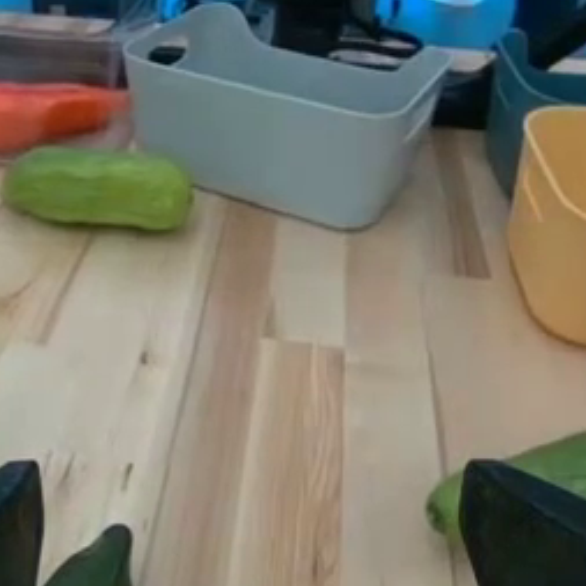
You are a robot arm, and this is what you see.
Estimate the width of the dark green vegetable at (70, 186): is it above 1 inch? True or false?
True.

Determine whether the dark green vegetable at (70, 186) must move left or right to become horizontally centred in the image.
Right.

